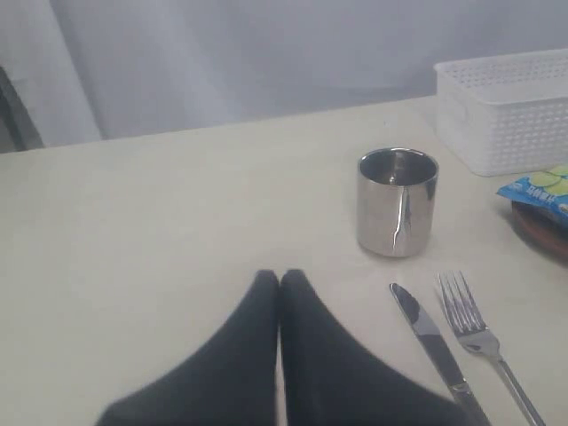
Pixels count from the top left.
Q: How long is the cup at (398,201) from one end to the other in meters? Return JSON.
A: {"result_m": 0.095}
Q: i wonder if the cup at (398,201) is wider than 0.081 metres
Return JSON.
A: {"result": false}
Q: hey which is further back, the basket at (506,108) or the cup at (398,201)
Return JSON.
A: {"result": "basket"}
